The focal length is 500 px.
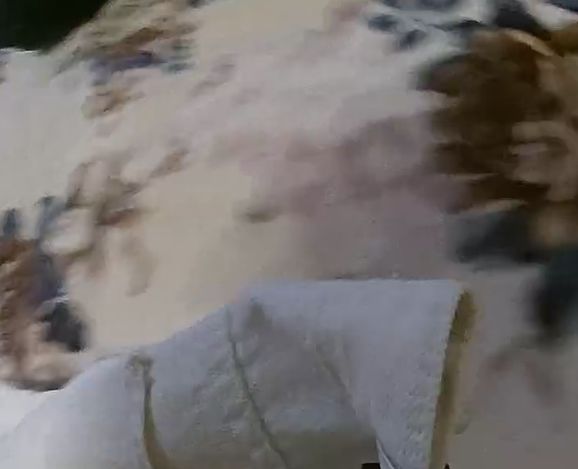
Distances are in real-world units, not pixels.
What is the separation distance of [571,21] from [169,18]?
354 mm

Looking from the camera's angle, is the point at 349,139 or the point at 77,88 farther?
the point at 77,88

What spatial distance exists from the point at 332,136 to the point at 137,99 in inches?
7.95

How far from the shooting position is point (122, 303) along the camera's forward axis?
1.032 ft

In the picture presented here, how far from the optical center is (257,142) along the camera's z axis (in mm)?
322

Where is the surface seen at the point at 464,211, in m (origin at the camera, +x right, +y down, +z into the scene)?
(0.087, -0.013, 0.240)

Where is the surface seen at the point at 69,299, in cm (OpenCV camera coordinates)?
(-16.2, 3.9, 34.1)

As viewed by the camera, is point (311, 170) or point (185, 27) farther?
point (185, 27)

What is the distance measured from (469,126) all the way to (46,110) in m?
0.441

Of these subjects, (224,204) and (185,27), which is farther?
(185,27)

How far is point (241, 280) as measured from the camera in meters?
0.278

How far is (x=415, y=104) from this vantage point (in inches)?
11.18

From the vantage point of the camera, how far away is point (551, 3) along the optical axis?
0.929ft

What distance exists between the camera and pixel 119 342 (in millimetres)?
302

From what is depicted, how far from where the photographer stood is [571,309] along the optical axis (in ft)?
0.645

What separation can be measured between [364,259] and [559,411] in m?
0.120

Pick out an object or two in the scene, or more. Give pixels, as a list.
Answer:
- white pants (261,438)

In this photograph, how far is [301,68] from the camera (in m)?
0.338
